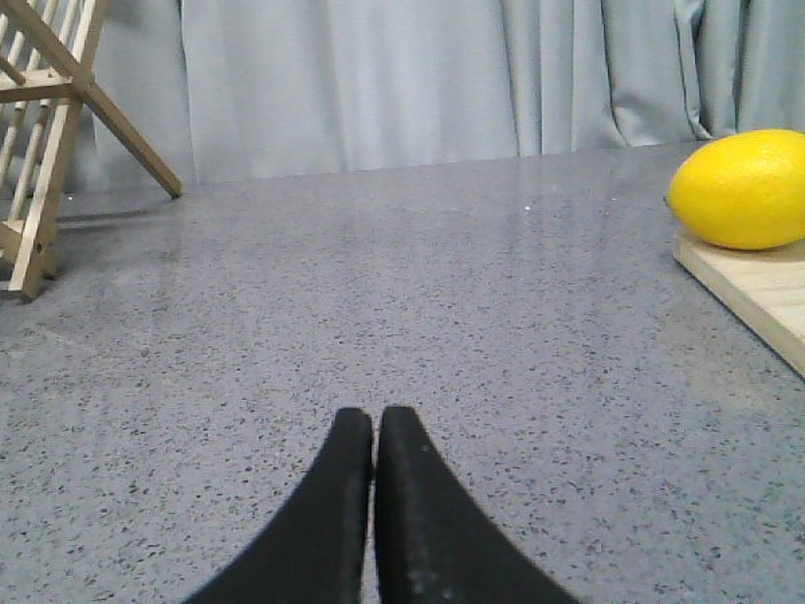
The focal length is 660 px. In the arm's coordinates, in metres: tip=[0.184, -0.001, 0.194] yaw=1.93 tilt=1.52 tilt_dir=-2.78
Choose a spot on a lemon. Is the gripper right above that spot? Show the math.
Lemon: at (745, 189)
Where the gripper would land: below the picture
Offset right in the picture ≈ 0.193 m
Offset up in the picture ≈ 0.241 m
Picture right, in the arm's axes = (cos(yaw), sin(yaw)) = (cos(1.93), sin(1.93)) = (-0.352, 0.936)
Picture up, in the arm's axes = (-sin(yaw), cos(yaw)) = (-0.936, -0.352)
Move = offset right · picture right + offset up · picture up = 0.193 · (-0.352, 0.936) + 0.241 · (-0.936, -0.352) = (-0.294, 0.096) m
New position = tip + move = (0.184, -0.001) + (-0.294, 0.096) = (-0.110, 0.095) m
Length of the move = √((-0.294)² + 0.096²) = 0.309 m
Lined up (within 0.02 m)? 0.309 ≥ 0.02, so no
